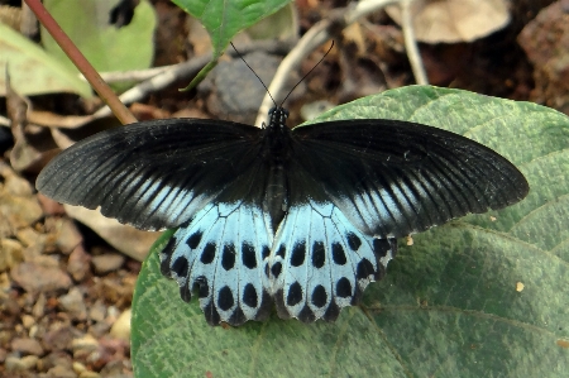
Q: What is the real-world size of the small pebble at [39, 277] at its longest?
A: 1.8 cm
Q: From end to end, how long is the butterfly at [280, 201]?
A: 11.7 cm
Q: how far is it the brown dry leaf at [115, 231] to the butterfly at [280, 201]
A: 7.3 cm
